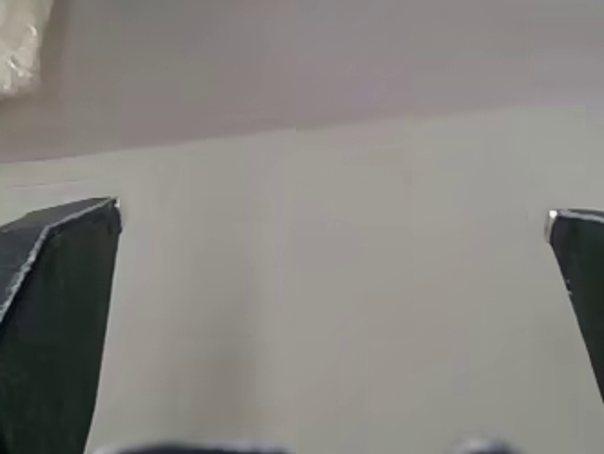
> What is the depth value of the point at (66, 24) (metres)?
0.272 metres
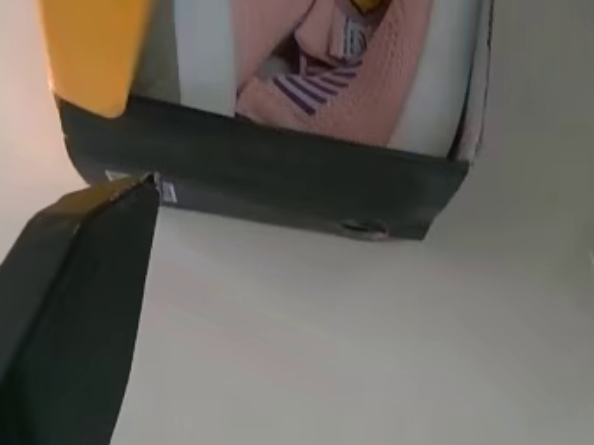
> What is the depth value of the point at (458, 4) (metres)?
0.235 metres
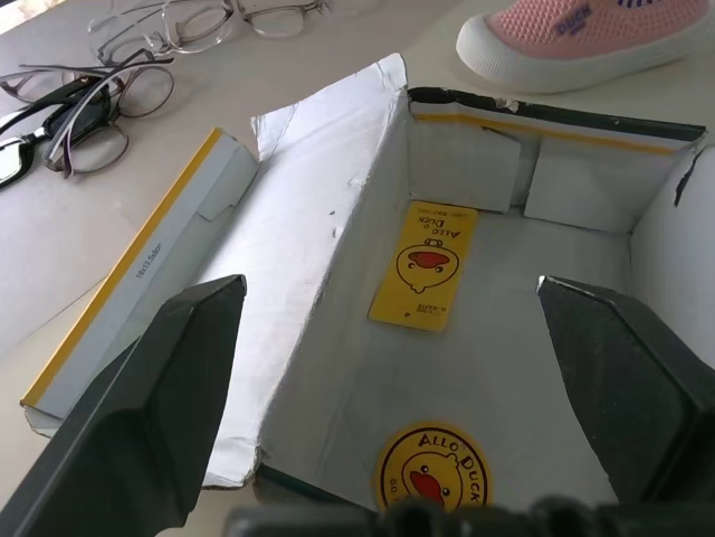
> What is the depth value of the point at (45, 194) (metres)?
0.314 metres
